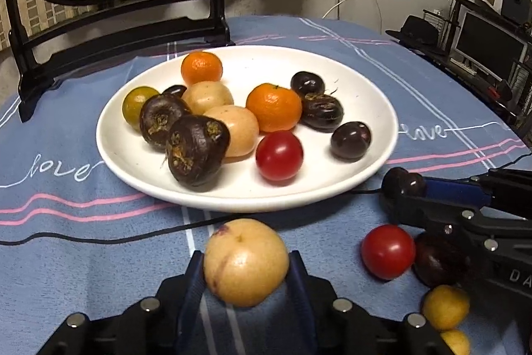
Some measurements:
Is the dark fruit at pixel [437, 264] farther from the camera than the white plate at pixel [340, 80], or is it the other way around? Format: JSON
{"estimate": "white plate"}
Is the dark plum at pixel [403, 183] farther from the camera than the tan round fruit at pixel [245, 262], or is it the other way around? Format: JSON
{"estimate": "dark plum"}
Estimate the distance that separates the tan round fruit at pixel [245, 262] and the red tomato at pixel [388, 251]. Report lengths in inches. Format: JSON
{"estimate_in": 2.9}
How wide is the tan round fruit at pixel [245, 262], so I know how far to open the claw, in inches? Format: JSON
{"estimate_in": 1.6}
